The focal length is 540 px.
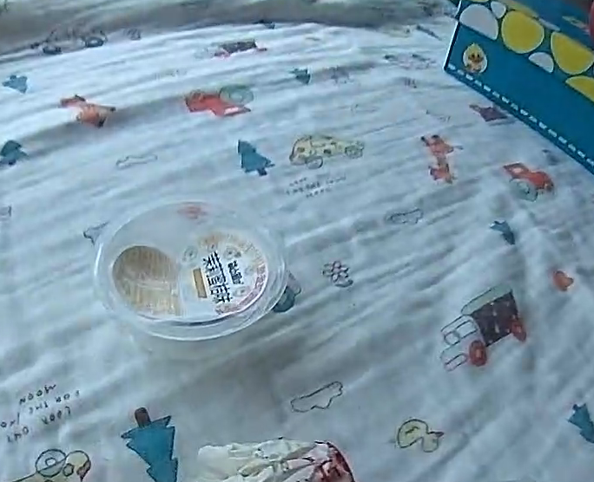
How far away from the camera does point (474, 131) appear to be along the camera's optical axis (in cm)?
36.4

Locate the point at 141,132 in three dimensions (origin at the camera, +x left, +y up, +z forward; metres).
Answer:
(0.086, 0.065, 0.293)

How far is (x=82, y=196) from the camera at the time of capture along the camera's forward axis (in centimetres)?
24.7

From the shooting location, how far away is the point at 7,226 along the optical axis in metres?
0.23

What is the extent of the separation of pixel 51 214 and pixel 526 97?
1.134ft

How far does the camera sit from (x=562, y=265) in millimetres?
275

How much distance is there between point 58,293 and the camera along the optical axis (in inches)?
7.98

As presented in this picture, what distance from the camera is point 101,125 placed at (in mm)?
293

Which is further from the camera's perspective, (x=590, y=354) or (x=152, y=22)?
(x=152, y=22)

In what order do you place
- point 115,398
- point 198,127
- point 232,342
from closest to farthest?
point 115,398, point 232,342, point 198,127

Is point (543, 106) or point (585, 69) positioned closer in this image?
point (585, 69)

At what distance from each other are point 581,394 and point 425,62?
1.056 feet

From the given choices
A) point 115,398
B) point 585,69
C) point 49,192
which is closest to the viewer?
point 115,398

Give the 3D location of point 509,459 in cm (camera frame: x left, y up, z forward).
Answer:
(-8.4, -8.0, 18.2)

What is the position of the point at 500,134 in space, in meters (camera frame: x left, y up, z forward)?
(-0.147, 0.085, 0.371)

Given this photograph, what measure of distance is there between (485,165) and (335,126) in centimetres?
9.9

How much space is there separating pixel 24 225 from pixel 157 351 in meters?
0.10

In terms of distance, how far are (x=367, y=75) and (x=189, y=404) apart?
0.983 ft

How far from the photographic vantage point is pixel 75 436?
16.0cm

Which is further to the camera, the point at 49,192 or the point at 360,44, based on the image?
the point at 360,44

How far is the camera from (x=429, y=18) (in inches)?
21.22

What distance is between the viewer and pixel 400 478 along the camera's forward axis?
6.69 inches

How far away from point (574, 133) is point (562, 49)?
0.214ft
